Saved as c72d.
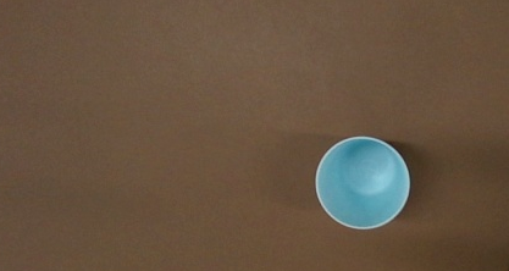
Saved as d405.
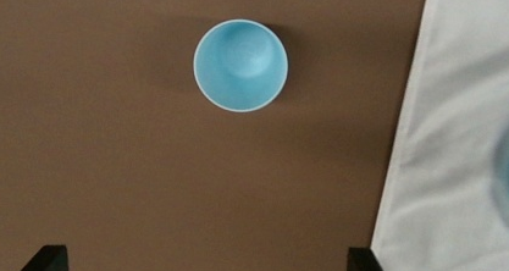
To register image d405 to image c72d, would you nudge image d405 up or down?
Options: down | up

down

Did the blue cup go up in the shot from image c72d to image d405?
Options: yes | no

yes

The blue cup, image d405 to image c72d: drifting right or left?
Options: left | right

right

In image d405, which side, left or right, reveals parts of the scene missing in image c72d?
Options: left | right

right

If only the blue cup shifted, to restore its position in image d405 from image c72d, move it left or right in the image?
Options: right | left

left

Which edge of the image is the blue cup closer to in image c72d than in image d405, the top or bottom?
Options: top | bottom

bottom

